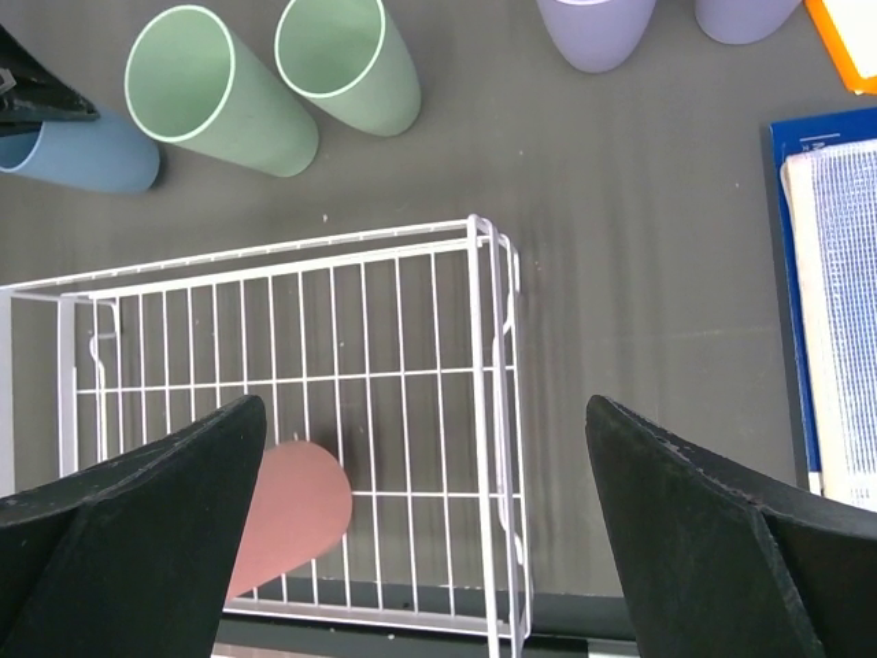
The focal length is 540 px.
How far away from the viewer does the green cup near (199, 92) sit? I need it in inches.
15.5 inches
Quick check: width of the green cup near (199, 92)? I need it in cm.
7.9 centimetres
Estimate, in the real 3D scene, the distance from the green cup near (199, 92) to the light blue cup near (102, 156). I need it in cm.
10.4 centimetres
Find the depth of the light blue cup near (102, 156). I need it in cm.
42.4 centimetres
